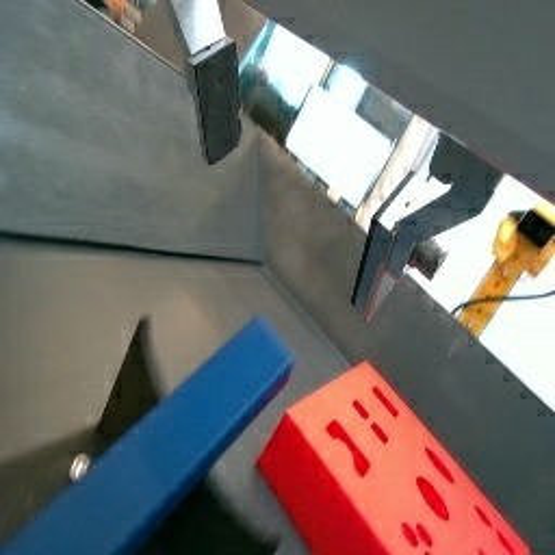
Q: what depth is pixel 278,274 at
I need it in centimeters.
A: 63.0 centimeters
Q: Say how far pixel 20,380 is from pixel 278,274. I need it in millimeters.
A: 454 millimeters
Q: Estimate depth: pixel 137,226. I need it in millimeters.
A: 402 millimeters
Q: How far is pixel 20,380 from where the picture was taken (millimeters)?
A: 215 millimeters
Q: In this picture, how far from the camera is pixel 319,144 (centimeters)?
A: 229.5 centimeters
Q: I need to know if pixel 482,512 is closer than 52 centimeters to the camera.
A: Yes
